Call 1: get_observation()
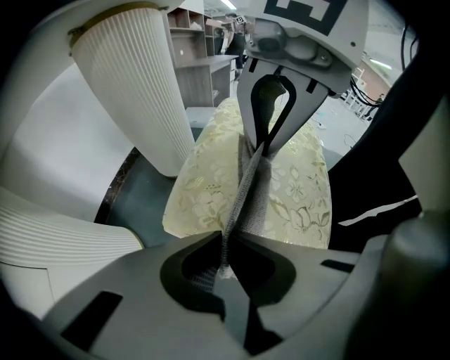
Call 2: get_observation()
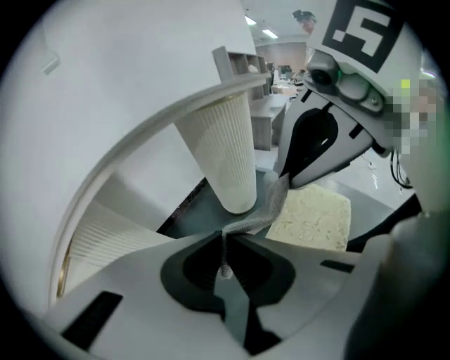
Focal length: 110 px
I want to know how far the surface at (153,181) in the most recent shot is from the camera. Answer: 0.645 meters
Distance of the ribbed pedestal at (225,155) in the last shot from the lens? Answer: 0.372 meters
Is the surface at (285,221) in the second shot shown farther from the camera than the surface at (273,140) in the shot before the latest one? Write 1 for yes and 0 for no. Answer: 1
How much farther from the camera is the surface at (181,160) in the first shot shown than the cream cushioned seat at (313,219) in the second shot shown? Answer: 0.288 meters
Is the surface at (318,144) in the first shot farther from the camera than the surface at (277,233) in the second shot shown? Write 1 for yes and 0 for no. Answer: 0
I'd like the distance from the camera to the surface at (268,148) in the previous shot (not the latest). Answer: 0.123 meters
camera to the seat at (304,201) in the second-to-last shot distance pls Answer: 0.126 meters
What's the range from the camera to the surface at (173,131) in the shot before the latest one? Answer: 0.407 meters
